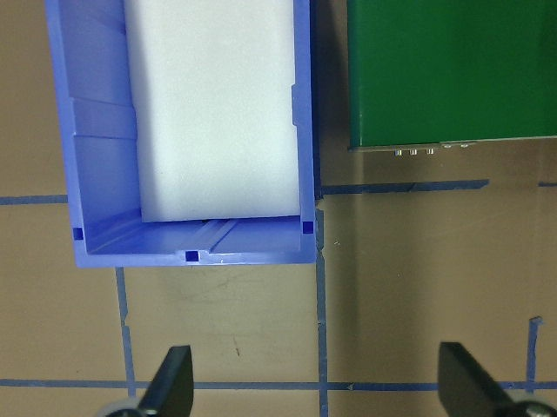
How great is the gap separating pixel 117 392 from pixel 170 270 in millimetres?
183

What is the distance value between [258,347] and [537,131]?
37.2 cm

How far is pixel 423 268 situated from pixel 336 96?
0.215 m

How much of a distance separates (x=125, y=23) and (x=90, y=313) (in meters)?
0.341

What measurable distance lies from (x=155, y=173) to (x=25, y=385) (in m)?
0.353

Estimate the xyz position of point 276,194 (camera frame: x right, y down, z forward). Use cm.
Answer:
(-0.6, -1.6, 42.1)

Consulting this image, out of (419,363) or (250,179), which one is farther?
(419,363)

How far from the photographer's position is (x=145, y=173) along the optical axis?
1.408ft

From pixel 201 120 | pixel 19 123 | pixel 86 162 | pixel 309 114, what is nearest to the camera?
pixel 309 114

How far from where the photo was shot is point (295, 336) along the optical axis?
0.482m

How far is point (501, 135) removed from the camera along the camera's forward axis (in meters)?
0.358

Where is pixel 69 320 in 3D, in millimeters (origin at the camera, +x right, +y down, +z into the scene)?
(-268, 140, 506)

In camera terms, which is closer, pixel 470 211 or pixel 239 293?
pixel 470 211

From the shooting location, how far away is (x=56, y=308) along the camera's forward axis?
50.5cm

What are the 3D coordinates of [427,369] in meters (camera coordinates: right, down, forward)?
(0.172, 0.190, 0.474)

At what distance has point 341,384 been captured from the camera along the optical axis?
0.487m

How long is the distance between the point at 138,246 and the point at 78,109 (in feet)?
0.407

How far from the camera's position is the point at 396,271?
45.8cm

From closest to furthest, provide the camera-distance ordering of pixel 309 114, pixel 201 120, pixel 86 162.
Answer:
pixel 309 114, pixel 86 162, pixel 201 120

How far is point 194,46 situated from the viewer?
16.03 inches

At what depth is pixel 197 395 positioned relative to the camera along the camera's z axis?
50.7cm

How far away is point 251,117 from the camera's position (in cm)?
41.3

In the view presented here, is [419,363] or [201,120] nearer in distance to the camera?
[201,120]
